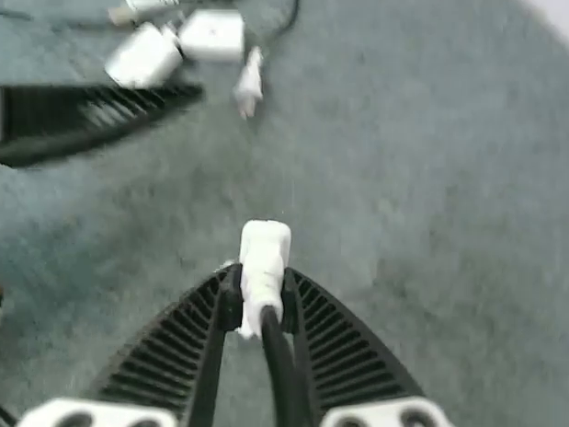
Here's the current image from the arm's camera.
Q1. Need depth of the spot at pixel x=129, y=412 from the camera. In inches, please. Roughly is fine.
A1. Looks like 3 inches.

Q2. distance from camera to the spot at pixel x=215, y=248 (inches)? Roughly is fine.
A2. Its depth is about 12 inches.

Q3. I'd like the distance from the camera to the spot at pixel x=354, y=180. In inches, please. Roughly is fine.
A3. Its depth is about 13 inches.

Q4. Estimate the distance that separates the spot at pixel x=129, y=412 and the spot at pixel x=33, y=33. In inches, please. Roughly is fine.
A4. Around 13 inches, point to point.

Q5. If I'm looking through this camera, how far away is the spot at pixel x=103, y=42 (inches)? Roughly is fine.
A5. About 13 inches.

